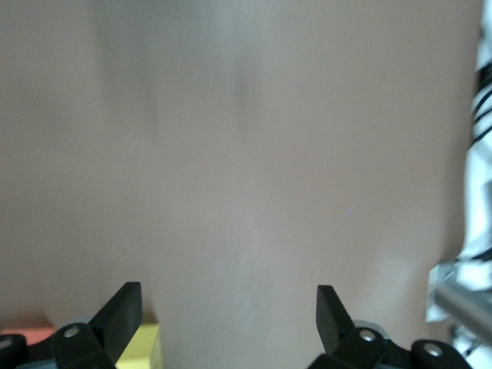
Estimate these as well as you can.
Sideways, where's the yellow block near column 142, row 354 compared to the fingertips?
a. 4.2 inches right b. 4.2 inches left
b
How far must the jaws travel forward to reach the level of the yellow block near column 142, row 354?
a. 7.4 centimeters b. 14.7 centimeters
b
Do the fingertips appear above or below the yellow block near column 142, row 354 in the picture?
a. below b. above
b
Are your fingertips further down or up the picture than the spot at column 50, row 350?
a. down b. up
b
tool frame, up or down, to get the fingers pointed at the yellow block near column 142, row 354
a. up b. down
b
